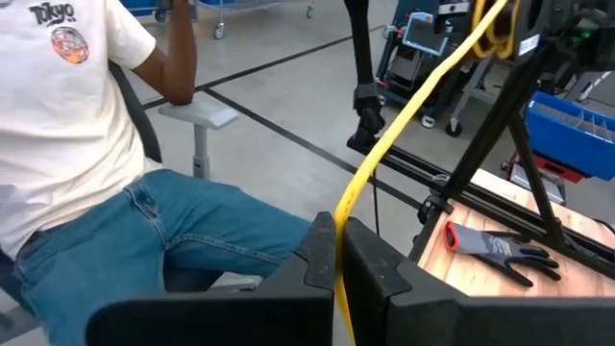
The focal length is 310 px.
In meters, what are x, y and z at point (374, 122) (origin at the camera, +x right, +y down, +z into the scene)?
(0.159, -0.128, 0.759)

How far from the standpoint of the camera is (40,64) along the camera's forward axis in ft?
2.026

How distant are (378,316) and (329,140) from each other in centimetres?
214.6

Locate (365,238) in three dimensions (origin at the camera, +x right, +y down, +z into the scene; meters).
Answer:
(0.015, 0.017, 0.085)

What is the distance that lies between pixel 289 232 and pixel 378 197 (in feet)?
3.945

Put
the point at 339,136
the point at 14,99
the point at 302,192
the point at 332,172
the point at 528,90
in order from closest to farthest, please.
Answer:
the point at 528,90 → the point at 14,99 → the point at 302,192 → the point at 332,172 → the point at 339,136

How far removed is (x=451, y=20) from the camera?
346mm

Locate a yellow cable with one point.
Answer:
(404, 121)

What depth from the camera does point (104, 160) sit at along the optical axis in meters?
0.695

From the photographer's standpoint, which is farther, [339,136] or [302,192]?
[339,136]

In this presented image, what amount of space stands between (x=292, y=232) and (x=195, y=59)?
51.5 cm

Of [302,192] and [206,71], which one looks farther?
[206,71]

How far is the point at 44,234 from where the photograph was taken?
2.007 feet

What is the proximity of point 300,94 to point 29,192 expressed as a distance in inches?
87.29

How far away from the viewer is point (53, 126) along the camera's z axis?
0.642 meters

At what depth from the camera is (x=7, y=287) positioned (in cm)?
68.0

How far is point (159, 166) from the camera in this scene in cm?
85.5

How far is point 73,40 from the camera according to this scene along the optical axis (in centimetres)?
66.8
